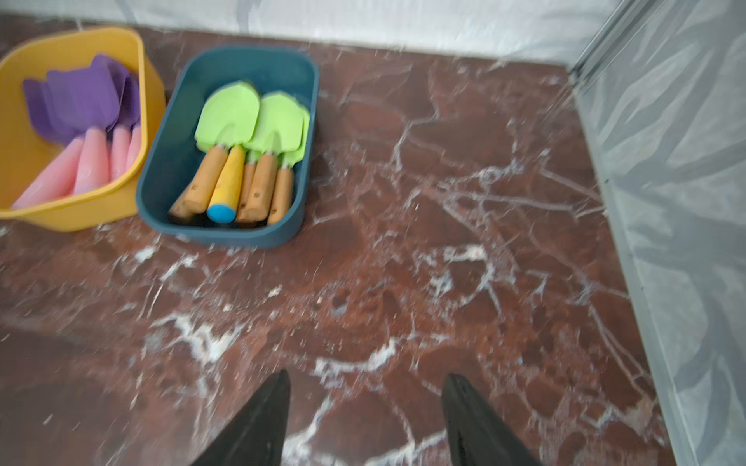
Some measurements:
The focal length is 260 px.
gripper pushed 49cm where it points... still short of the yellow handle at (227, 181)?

nope

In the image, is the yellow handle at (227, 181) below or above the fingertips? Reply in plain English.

The yellow handle at (227, 181) appears above the fingertips in the image.

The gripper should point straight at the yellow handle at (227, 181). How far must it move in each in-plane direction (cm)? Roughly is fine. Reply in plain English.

Needs 15cm to the left and 1cm up to point at the yellow handle at (227, 181).

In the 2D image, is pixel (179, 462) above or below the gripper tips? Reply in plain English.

Pixel (179, 462) appears below the gripper tips in the 2D image.

